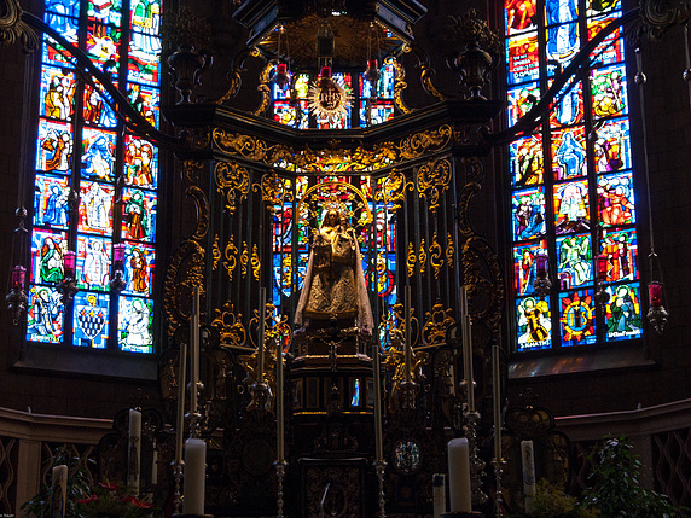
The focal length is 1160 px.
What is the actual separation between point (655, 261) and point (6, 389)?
8313 millimetres

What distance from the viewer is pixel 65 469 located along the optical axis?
21.5 feet

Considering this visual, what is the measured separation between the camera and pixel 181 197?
16426 millimetres

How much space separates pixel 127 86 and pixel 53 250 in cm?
278

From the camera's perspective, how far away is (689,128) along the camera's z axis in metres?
14.8

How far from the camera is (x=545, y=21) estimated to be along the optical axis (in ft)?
56.4

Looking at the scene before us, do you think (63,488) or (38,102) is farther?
(38,102)

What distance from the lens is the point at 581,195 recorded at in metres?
16.2

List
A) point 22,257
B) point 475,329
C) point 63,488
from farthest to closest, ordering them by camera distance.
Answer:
point 22,257, point 475,329, point 63,488

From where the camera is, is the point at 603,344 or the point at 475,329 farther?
the point at 603,344

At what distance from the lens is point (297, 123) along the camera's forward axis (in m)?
12.1

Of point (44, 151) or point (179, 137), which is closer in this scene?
point (179, 137)

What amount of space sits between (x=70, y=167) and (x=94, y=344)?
8.04ft

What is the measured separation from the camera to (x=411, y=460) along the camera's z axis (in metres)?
10.0

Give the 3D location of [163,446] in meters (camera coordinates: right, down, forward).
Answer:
(-1.60, 1.65, 10.25)

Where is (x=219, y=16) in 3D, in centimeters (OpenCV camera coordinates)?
(-185, -356, 1704)

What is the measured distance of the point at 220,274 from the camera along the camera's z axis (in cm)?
1128

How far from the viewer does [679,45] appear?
15.0 m

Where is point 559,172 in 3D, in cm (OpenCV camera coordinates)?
(303, -123, 1647)

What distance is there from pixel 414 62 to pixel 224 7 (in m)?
2.94

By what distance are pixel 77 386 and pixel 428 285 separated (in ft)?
18.9

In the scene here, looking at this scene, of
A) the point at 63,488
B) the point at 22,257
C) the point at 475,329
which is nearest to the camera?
the point at 63,488

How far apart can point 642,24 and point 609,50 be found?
22.3 feet
